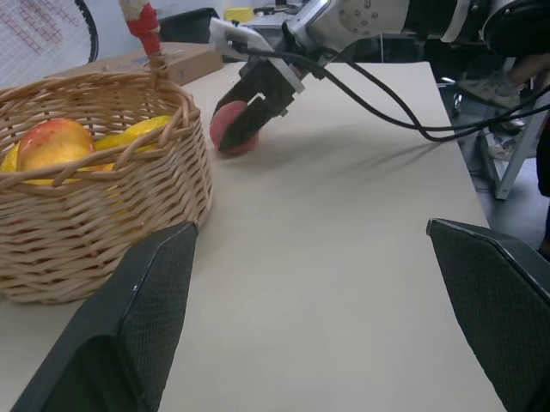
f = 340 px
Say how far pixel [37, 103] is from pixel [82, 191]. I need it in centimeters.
19.2
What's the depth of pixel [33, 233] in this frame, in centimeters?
19.4
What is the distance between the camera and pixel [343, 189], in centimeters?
33.4
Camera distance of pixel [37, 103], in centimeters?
31.9
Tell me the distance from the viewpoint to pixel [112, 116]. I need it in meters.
0.353
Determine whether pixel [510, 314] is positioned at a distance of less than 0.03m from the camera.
no
